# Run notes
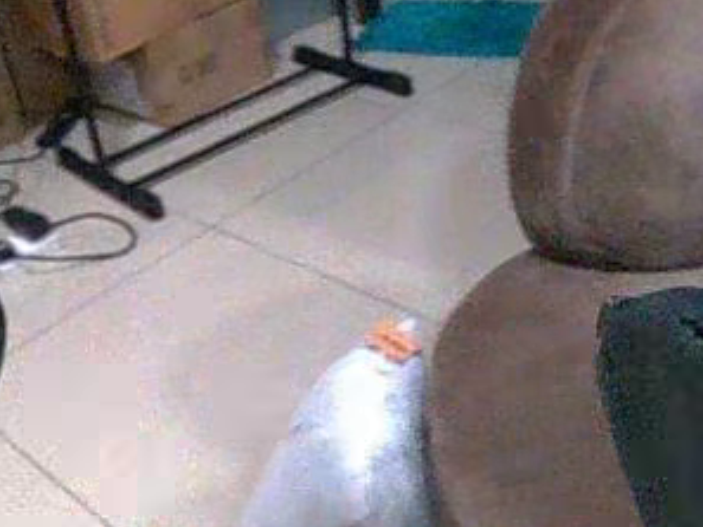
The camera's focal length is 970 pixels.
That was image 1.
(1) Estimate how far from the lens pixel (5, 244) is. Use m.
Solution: About 1.603 metres
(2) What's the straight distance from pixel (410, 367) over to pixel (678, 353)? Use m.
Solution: About 0.754 metres
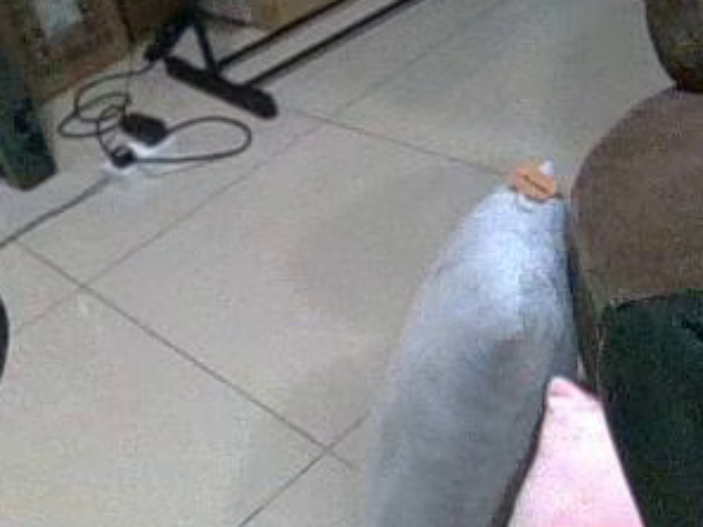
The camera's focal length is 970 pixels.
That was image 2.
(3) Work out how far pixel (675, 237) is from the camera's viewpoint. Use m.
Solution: About 0.733 metres
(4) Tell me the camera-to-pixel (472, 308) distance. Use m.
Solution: About 0.776 metres
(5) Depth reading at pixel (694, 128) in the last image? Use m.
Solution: About 0.843 metres
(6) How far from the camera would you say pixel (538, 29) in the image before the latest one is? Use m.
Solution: About 0.843 metres
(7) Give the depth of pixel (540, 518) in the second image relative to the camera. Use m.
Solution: About 0.719 metres
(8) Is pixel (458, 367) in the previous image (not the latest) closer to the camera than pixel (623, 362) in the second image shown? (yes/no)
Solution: No
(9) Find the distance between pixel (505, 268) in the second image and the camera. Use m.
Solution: About 0.791 metres
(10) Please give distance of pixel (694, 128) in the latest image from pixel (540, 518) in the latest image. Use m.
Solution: About 0.354 metres
